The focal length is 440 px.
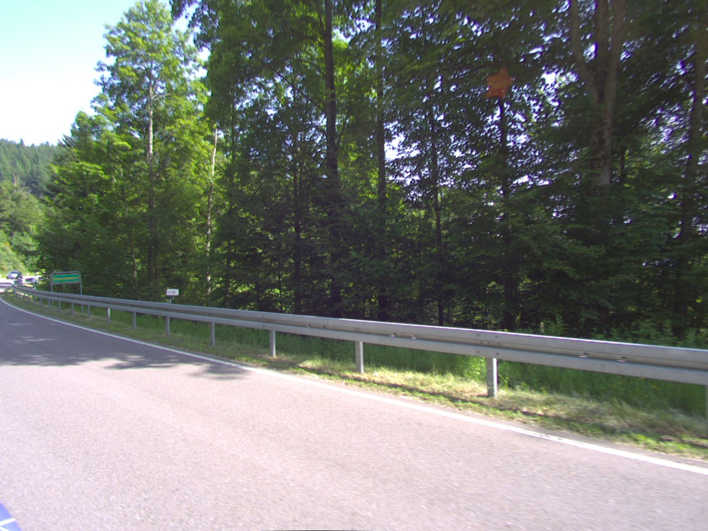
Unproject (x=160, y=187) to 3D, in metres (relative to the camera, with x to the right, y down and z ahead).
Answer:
(-14.40, -5.62, 31.75)

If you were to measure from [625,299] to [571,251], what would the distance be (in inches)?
53.0

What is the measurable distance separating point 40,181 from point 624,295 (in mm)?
50159

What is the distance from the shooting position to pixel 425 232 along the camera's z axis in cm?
1094

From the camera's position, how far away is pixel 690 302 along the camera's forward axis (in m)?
10.2

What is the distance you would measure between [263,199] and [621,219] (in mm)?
10633

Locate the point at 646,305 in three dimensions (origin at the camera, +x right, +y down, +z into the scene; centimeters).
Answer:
(573, 77, 919)

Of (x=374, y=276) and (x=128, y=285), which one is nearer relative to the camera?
(x=374, y=276)

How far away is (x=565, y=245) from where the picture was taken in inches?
349

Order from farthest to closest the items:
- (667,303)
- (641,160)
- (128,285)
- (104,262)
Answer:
(128,285) → (104,262) → (667,303) → (641,160)

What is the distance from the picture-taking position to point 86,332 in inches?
443

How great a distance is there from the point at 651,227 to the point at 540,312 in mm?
2666

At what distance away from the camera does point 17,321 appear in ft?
44.9

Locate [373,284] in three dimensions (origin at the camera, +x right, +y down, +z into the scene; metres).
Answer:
(0.43, 0.43, 10.56)

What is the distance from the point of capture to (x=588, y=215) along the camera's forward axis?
10095 mm

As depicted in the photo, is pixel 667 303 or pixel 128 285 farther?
pixel 128 285

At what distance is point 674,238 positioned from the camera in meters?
9.03

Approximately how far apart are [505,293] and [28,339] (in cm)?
1107

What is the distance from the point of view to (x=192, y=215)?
1338 inches

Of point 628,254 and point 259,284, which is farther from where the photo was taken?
point 259,284

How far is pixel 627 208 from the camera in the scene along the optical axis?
8873 millimetres

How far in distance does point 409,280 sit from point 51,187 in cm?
4499

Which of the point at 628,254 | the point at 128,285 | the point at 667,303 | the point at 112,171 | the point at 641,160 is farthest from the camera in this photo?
the point at 128,285
